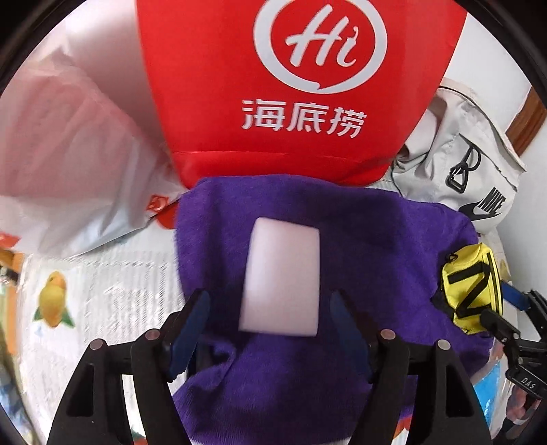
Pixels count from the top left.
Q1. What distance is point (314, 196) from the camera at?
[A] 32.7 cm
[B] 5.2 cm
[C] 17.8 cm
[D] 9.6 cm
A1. C

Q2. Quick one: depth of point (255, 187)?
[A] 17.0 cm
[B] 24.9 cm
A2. A

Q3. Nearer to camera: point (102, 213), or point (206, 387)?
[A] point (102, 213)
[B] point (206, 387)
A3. B

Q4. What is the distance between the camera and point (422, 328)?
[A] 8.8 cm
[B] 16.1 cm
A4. B

